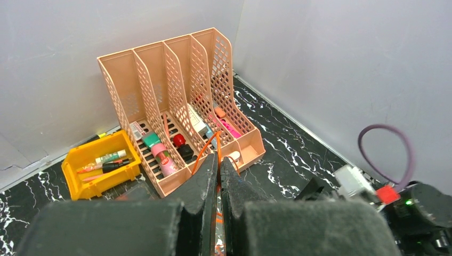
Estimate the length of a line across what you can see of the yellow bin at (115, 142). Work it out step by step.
Real size ≈ 13.1 cm
Edges: (91, 142), (109, 188)
Size in pixels = √((109 - 91)² + (188 - 142)²) = 49 px
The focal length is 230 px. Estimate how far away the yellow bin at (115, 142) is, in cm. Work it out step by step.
Depth = focal length · real size / size in pixels = 230 · 13.1 / 49 = 61.5 cm
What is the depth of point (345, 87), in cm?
69.8
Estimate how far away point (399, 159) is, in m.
0.69
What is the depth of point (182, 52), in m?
0.65
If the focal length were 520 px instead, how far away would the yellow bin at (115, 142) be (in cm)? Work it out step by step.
Depth = focal length · real size / size in pixels = 520 · 13.1 / 49 = 139.0 cm
